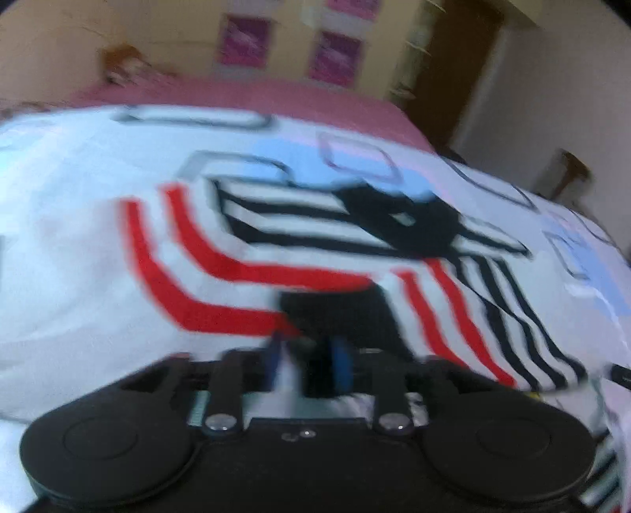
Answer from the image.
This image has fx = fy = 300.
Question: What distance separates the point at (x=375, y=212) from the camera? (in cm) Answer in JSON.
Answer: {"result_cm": 31.9}

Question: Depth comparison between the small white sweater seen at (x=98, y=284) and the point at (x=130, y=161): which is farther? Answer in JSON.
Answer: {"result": "point at (x=130, y=161)"}

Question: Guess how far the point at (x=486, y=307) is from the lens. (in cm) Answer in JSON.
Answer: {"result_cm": 24.8}

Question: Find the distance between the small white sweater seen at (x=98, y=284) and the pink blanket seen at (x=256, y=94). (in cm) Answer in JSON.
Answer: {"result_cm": 155.6}

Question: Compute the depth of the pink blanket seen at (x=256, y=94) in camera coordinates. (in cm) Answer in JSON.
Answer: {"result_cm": 137.6}

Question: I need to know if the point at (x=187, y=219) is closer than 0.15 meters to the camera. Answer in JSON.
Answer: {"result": false}

